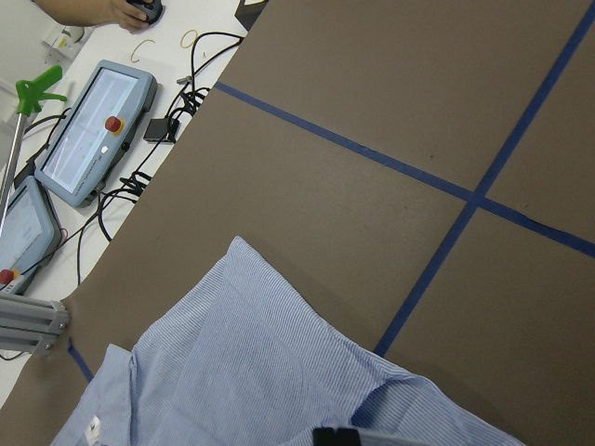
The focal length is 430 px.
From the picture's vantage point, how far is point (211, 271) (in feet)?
1.593

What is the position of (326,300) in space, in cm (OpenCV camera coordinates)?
(2.7, 7.5, 40.9)

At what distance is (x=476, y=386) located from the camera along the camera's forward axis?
32.4cm

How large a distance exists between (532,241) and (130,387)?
0.437 meters

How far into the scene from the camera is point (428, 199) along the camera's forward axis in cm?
39.4

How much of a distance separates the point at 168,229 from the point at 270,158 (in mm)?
163

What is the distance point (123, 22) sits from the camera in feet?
3.257

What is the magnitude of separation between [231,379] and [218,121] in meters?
0.331

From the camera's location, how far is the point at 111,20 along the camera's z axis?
3.321 feet

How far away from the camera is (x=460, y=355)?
337mm

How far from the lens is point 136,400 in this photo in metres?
0.480

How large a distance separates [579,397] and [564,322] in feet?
0.165

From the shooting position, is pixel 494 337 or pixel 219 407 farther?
pixel 219 407

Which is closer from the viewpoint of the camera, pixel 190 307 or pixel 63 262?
pixel 190 307

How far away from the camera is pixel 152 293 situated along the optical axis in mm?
526

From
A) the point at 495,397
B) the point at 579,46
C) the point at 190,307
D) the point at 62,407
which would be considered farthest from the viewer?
the point at 62,407

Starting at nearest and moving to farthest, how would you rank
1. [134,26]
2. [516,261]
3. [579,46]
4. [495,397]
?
1. [495,397]
2. [516,261]
3. [579,46]
4. [134,26]

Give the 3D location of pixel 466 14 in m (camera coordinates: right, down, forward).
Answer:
(0.173, -0.215, 0.444)

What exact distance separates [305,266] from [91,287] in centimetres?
32.9

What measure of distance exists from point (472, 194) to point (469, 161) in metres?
0.033

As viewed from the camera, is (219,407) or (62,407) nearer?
(219,407)

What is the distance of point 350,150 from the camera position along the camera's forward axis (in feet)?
1.497

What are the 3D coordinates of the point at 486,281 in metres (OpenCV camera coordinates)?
(0.151, 0.048, 0.346)
